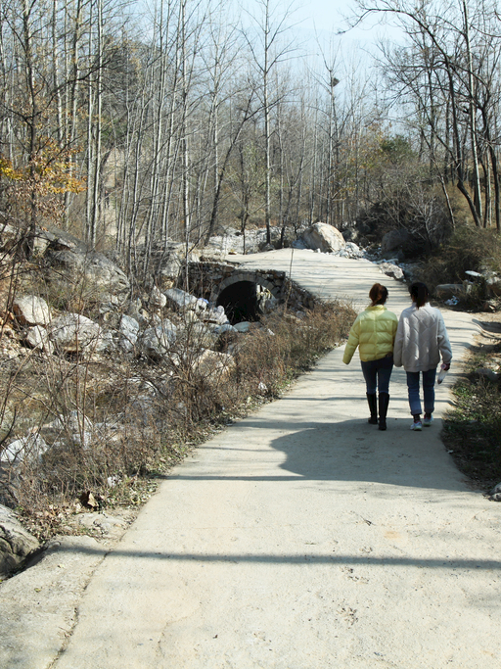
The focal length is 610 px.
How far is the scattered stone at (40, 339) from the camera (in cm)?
552.3
